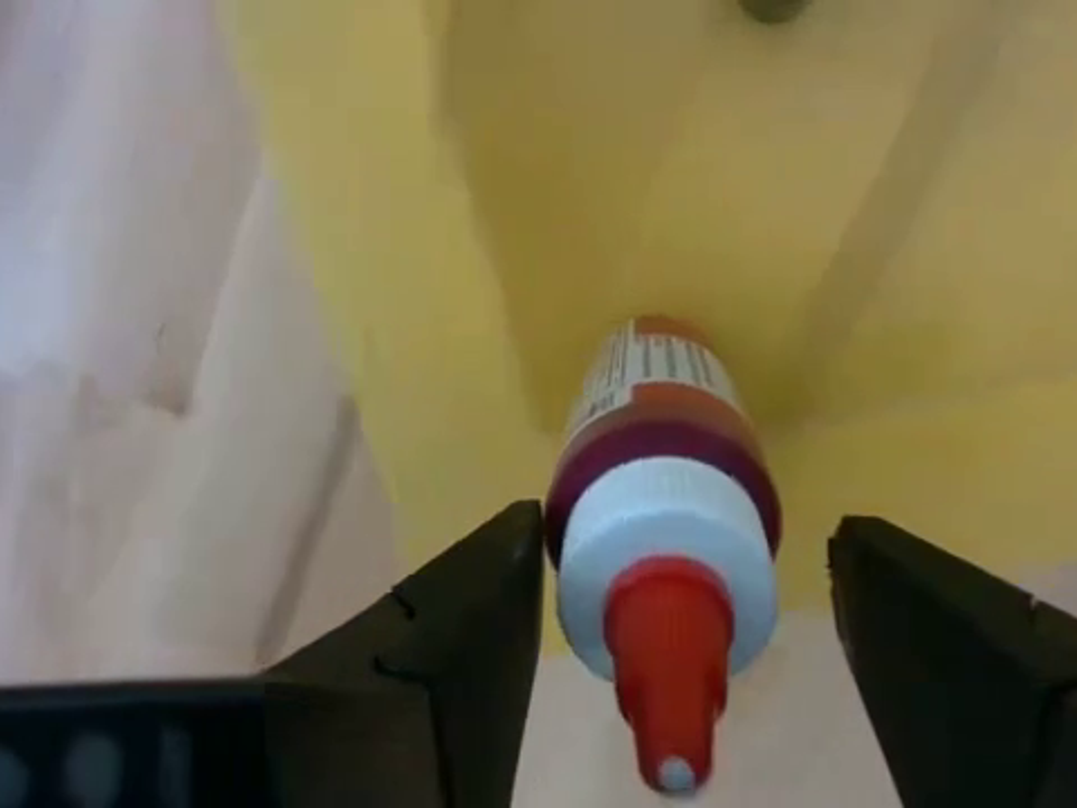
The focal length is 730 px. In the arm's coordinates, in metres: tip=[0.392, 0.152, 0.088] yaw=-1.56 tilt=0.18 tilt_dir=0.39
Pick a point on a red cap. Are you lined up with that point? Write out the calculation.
Red cap: pixel (672, 638)
Spot straight below the gripper: (697, 537)
Gap right in the image ≈ -0.003 m
Gap up in the image ≈ 0.004 m
Image right, in the arm's axes = (cos(yaw), sin(yaw)) = (cos(-1.56), sin(-1.56)) = (0.011, -1.000)
Image up, in the arm's axes = (-sin(yaw), cos(yaw)) = (1.000, 0.011)
Move = gap right · image right + gap up · image up = -0.003 · (0.011, -1.000) + 0.004 · (1.000, 0.011) = (0.004, 0.003) m
Target = tip + move = (0.392, 0.152) + (0.004, 0.003) = (0.396, 0.155) m
Distance to move = √(0.004² + 0.003²) = 0.005 m
Lined up (within 0.02 m)? 0.005 < 0.02, so yes
